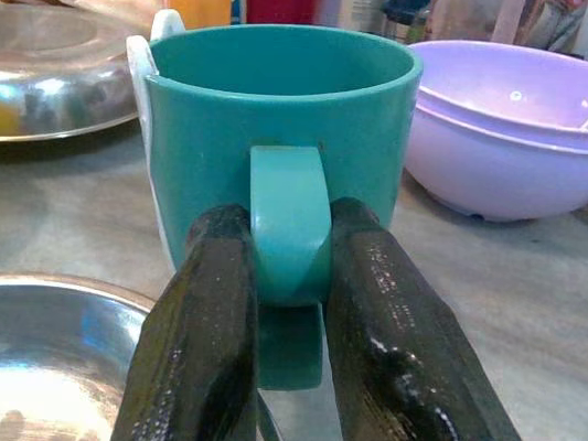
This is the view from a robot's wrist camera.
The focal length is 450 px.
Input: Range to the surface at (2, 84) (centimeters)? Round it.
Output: 23
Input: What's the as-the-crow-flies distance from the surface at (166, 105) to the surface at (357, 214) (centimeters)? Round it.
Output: 5
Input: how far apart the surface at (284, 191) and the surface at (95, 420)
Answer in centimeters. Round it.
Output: 10
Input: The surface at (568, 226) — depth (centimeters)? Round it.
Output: 26
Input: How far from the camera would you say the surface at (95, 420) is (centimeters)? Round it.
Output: 14
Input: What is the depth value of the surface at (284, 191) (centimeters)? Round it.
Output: 8
